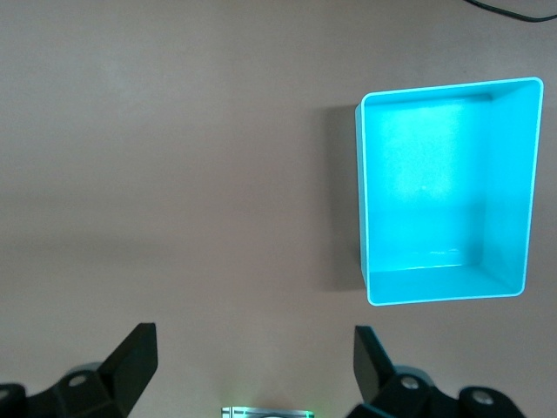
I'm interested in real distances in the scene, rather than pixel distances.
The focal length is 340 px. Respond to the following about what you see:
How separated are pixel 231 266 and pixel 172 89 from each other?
0.323 meters

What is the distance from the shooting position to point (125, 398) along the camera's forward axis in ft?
0.392

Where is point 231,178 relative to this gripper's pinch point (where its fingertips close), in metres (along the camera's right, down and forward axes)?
(-0.073, -0.116, 0.420)

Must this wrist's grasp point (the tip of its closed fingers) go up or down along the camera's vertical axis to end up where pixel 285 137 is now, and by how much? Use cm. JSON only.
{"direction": "up", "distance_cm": 18.2}

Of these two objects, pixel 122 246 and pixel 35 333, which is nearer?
pixel 122 246

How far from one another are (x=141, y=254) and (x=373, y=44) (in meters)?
0.538

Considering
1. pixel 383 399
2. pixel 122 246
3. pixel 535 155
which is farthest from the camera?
pixel 122 246

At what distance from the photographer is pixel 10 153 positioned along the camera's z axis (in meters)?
0.583

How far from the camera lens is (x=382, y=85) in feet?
1.778

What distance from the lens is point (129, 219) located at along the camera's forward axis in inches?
23.82

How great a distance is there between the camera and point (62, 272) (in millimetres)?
633

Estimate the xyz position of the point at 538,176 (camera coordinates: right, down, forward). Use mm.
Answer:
(438, -58, 566)

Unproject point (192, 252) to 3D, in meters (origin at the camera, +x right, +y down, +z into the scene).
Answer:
(-0.161, 0.076, 0.617)

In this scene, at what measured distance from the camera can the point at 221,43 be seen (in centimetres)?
53.2

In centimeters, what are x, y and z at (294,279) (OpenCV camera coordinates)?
(2.6, 12.7, 62.4)

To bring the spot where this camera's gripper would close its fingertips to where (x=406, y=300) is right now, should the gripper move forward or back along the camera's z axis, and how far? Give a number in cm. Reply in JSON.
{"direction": "forward", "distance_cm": 35.7}

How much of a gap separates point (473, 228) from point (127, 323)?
0.670 meters

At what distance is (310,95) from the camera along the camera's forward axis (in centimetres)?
54.8

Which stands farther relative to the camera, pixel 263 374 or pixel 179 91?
pixel 263 374

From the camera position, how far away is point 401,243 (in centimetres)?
60.2

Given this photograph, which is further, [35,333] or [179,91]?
[35,333]

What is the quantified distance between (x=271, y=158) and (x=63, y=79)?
1.209 feet

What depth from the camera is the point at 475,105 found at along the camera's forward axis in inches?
21.38

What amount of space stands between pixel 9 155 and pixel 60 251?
0.188 m

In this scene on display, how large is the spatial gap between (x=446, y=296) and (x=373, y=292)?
10.9cm

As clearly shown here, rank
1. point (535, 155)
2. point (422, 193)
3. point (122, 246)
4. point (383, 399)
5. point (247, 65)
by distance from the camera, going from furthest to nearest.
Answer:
point (122, 246)
point (422, 193)
point (247, 65)
point (535, 155)
point (383, 399)

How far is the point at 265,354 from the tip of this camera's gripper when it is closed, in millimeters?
548
